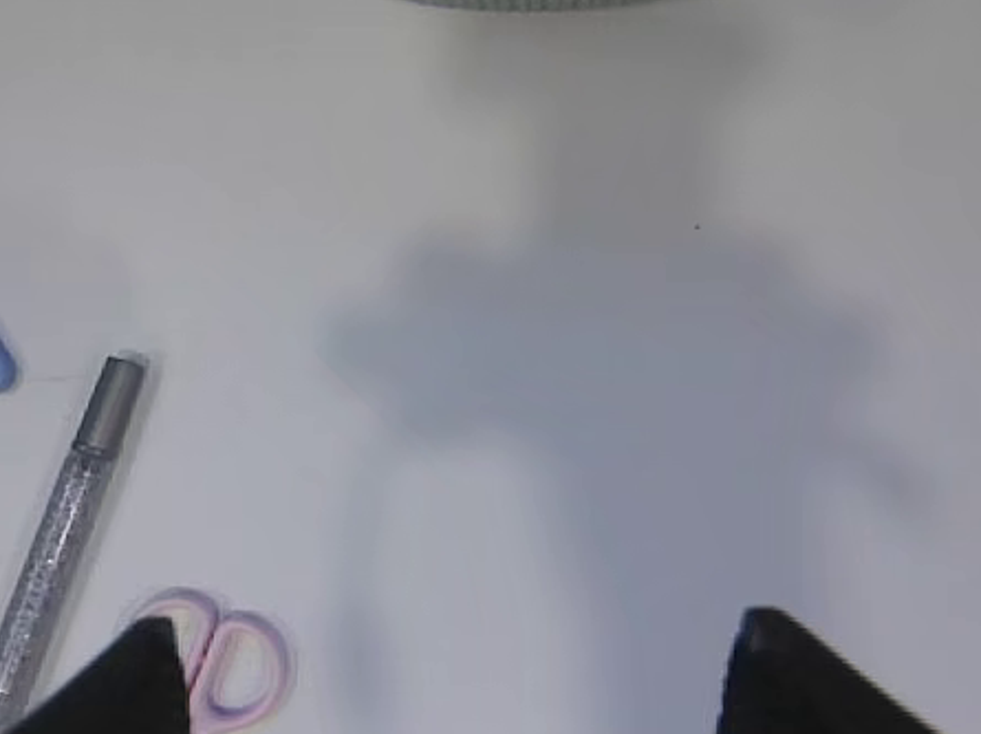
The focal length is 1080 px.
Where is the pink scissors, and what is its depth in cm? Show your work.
Location: (212, 635)
Endpoints: (189, 589), (253, 722)
Size in pixels = sqrt((253 - 189)^2 + (722 - 589)^2) = 148 px
True size: about 4.7 cm
Depth = focal length * true size / size in pixels = 1080 * 4.7 / 148 = 34.3 cm
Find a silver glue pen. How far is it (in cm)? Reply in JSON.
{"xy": [69, 519], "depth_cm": 34.6}
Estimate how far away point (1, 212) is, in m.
0.371
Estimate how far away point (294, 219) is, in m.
0.362
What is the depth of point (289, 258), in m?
0.360
